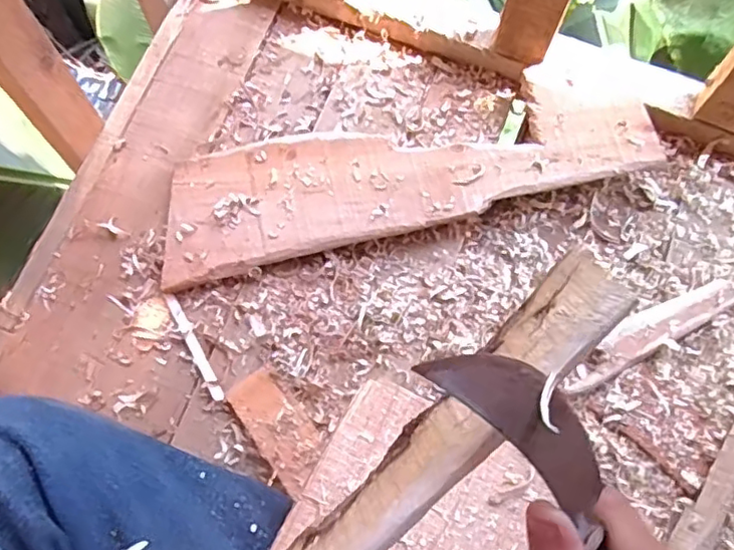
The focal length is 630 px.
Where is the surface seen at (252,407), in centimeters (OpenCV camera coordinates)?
(-9.7, 11.3, 53.2)

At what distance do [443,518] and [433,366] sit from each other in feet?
0.707

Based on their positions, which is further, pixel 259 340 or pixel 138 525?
pixel 259 340

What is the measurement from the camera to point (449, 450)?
20.4cm

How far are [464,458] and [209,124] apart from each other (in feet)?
1.673

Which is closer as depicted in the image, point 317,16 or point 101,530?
point 101,530

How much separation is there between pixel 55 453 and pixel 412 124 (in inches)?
17.40

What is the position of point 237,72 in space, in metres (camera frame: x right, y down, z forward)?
(-0.133, -0.208, 0.644)

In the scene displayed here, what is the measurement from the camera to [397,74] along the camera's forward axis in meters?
0.644

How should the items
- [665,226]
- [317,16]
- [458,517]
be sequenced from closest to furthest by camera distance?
1. [458,517]
2. [665,226]
3. [317,16]

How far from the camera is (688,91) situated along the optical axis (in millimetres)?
598

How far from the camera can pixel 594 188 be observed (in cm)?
60.6

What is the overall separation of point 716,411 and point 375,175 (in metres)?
0.360

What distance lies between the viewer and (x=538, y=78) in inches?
23.28

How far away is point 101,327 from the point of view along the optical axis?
56.8 centimetres

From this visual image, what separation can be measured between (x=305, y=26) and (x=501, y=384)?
56.9 centimetres

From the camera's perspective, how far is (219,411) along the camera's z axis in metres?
0.541

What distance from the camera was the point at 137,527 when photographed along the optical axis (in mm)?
313

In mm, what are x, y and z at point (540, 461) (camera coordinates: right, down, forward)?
(57, 61, 203)

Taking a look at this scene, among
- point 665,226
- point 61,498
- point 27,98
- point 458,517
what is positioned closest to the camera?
point 61,498

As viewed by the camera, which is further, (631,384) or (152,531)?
(631,384)

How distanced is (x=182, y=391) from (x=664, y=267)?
0.453 meters

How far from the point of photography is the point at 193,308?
22.48 inches
